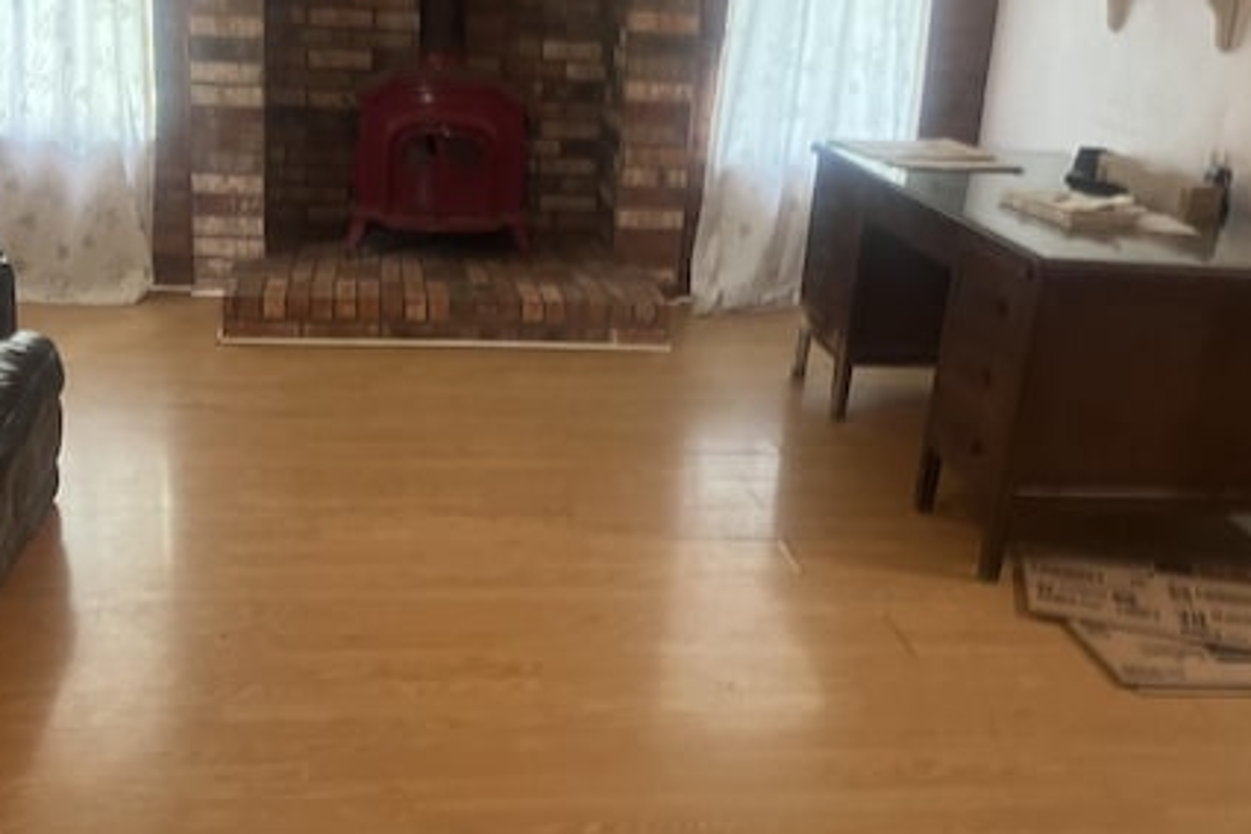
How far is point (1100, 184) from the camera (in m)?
3.45
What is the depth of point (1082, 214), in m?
3.01
